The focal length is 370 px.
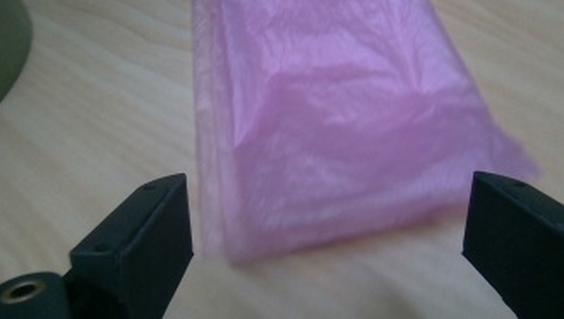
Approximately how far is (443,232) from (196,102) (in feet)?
0.368

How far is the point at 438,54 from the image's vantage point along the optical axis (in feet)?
0.581

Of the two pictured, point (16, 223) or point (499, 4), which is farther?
point (499, 4)

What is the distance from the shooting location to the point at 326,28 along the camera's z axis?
7.36 inches

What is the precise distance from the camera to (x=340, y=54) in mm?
177

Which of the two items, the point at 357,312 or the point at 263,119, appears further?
the point at 263,119

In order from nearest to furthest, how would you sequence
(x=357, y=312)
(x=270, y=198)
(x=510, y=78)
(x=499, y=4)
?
(x=357, y=312) → (x=270, y=198) → (x=510, y=78) → (x=499, y=4)

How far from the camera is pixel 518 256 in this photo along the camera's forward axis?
7.6cm

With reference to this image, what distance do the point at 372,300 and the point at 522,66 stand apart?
136 mm

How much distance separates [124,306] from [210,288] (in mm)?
59

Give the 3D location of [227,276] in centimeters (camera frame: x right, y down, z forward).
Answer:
(-1.8, 3.9, 12.3)

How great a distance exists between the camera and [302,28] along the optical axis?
18.7 centimetres

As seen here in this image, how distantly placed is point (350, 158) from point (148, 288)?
0.095 m

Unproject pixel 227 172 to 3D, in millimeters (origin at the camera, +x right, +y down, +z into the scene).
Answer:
(-21, 5, 144)

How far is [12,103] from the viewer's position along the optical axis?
161 millimetres

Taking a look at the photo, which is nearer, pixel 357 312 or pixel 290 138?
pixel 357 312

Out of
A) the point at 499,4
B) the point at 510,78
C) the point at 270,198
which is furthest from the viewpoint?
the point at 499,4

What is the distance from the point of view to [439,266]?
0.407 ft

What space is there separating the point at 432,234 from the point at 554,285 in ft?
0.209

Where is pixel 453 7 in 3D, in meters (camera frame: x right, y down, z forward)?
(0.092, -0.081, 0.196)

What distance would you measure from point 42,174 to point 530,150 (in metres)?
0.193

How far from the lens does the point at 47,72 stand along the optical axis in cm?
17.1

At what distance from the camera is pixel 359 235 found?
130 mm
